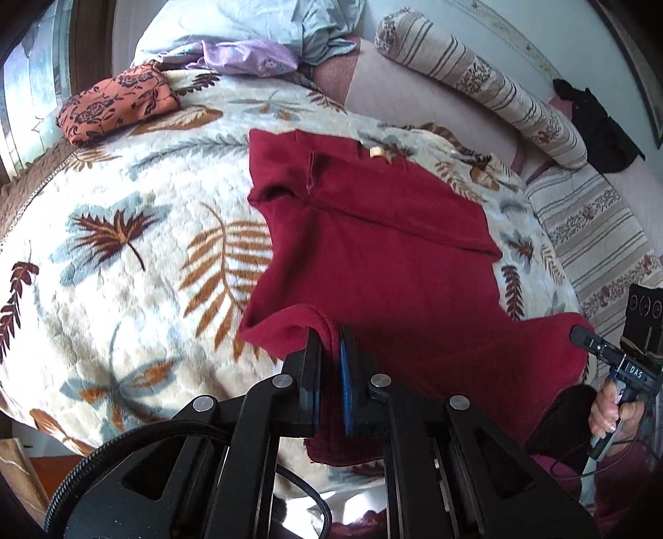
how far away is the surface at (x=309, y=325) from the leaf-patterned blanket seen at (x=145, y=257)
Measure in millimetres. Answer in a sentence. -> distance from the leaf-patterned blanket seen at (x=145, y=257) to the surface at (x=309, y=325) is roughly 188 mm
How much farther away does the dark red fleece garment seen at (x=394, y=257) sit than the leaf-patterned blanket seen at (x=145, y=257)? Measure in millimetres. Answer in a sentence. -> Subtracting the depth of the leaf-patterned blanket seen at (x=145, y=257) from that of the dark red fleece garment seen at (x=394, y=257) gives 100 mm.
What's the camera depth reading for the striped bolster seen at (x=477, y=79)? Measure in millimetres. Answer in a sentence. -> From where the picture was taken, the striped bolster seen at (x=477, y=79) is about 423 mm away.
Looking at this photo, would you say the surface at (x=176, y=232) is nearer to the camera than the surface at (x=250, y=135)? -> Yes.
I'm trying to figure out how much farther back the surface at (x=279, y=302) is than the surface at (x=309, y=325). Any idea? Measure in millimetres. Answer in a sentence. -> Taking the surface at (x=309, y=325) as the reference, the surface at (x=279, y=302) is farther away by 94 mm.
